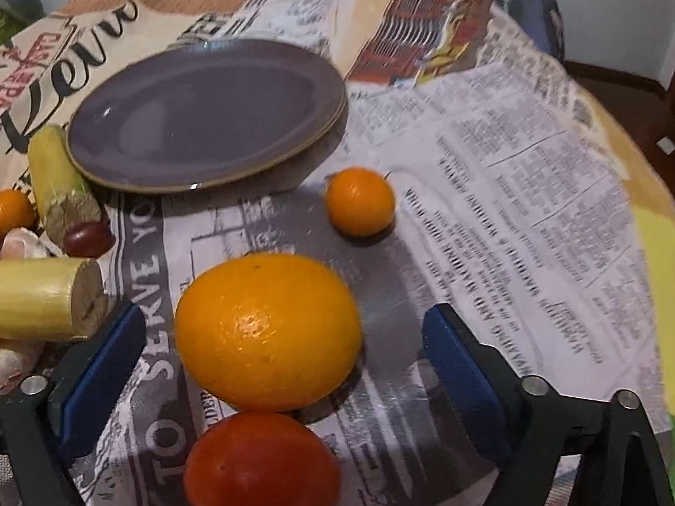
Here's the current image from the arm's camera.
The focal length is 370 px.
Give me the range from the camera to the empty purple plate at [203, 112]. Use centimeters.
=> 25.8 centimeters or so.
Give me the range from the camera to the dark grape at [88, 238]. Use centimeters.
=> 18.1 centimeters or so.
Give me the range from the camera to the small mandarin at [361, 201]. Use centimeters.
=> 16.8 centimeters or so.
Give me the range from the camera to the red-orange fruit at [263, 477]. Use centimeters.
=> 8.3 centimeters or so.
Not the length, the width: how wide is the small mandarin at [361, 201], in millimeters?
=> Around 33 millimeters across.
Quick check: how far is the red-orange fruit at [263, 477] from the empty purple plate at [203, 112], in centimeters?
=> About 23.2 centimeters.
